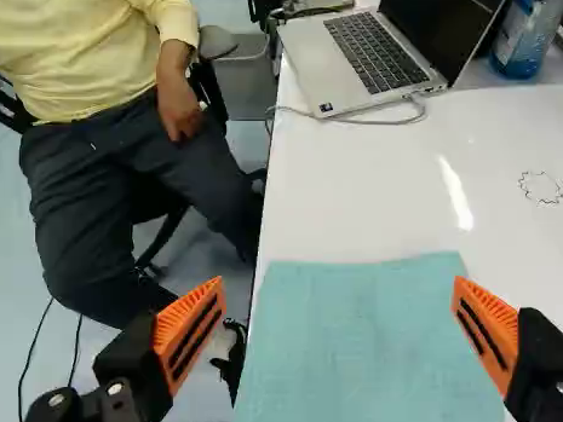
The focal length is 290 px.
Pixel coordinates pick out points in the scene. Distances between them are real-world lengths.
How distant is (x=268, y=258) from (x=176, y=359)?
0.606ft

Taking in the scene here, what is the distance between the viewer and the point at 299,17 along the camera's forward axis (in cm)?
65.2

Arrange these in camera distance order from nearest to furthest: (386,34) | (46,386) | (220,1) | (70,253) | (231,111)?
(386,34)
(70,253)
(46,386)
(231,111)
(220,1)

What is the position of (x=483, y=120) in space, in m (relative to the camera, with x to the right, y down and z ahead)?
(0.294, -0.134, 0.379)

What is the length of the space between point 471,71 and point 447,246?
0.355 m

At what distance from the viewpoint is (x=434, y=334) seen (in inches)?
9.00

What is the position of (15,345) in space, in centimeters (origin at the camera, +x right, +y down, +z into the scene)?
(-97.9, 50.3, 121.8)

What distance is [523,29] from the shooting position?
0.369 metres

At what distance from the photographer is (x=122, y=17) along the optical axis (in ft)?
2.291

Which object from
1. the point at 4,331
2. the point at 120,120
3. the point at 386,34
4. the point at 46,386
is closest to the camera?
the point at 386,34

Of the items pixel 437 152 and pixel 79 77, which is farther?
pixel 79 77

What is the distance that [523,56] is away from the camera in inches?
15.26

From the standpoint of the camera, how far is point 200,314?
0.157m

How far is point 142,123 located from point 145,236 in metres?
0.754

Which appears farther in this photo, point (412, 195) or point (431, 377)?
point (412, 195)

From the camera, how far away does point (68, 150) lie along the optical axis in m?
0.770

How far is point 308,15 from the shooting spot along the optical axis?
65.3cm

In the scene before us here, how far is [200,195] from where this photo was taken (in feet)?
2.299

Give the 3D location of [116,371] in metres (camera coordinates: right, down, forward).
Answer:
(-0.058, 0.058, 0.113)

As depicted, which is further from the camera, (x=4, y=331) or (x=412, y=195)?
(x=4, y=331)

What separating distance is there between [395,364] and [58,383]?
4.270 ft

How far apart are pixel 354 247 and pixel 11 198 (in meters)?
2.035

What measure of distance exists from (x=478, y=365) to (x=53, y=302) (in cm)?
153.2
